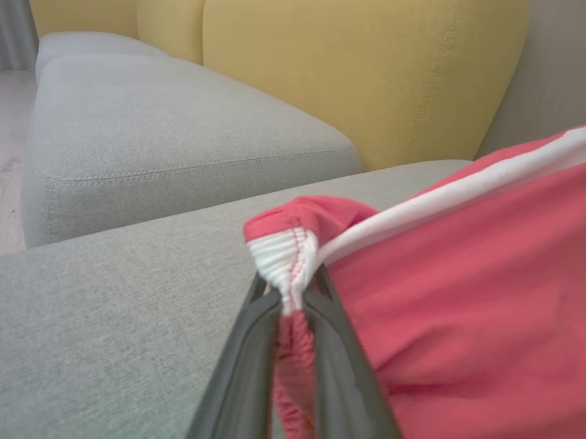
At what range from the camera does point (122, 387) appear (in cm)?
11.4

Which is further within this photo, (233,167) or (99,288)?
(233,167)

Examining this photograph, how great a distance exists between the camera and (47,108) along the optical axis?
536 millimetres

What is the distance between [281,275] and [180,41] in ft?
5.55

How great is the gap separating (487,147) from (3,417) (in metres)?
0.92

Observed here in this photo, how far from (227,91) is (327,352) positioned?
2.500 ft

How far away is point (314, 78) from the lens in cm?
75.2

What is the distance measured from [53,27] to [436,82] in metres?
2.60

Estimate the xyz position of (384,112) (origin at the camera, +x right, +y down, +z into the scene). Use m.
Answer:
(0.185, -0.215, 0.609)

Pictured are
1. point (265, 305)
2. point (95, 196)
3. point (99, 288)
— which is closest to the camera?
point (265, 305)

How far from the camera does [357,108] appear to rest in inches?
25.94

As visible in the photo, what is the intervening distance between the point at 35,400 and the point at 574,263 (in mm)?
260

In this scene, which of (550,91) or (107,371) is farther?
(550,91)

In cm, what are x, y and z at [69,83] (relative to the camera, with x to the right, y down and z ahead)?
(-49.6, -30.4, 65.4)

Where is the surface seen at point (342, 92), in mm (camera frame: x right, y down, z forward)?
(112, -286, 683)

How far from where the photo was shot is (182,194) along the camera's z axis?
0.42 meters

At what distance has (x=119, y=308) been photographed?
0.490 feet

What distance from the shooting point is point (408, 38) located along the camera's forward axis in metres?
0.54

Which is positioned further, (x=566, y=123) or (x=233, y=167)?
(x=566, y=123)

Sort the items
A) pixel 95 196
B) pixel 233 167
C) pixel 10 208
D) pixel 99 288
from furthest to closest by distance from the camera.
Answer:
pixel 10 208, pixel 233 167, pixel 95 196, pixel 99 288

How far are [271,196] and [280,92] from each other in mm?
662

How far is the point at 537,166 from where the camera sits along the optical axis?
0.17 metres

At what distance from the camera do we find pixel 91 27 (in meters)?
2.03
